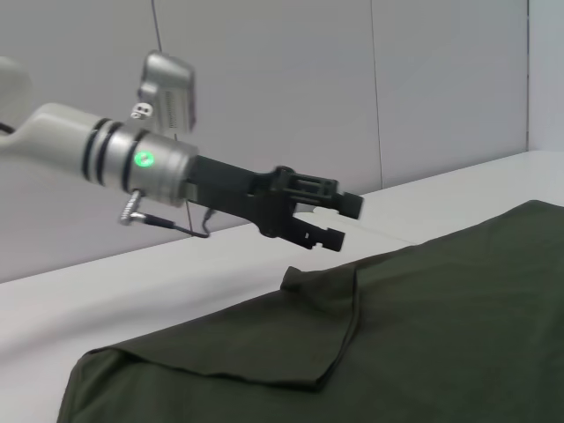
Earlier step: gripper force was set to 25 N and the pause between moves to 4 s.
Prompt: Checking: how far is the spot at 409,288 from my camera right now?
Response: 52.9 centimeters

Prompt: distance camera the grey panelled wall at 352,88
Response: 93.7 centimeters

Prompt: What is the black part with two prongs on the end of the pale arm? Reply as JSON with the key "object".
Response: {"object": "robot gripper"}

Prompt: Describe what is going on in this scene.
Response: A white and grey robot arm with a black two-fingered gripper reaches in from the left. Below it, a dark green cloth with a folded-over part lies on a white surface. Pale panels stand behind.

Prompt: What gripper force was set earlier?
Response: 25 N

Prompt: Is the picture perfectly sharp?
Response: No, it looks a little soft and blurry, especially around the left side of the arm.

